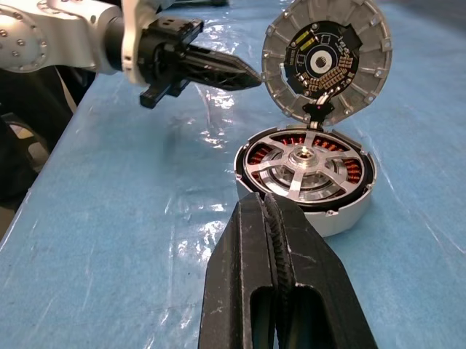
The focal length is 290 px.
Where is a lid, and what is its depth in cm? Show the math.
Position in the image: (328, 49)
Opposite edges: (262, 62), (390, 62)
Size in the image = 390 - 262 = 128 px
True size ≈ 8.8 cm
Distance = focal length * true size / size in the image = 290 * 8.8 / 128 = 19.9 cm
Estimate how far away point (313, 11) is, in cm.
19.1
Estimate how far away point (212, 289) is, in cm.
6.2
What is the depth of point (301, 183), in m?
0.178
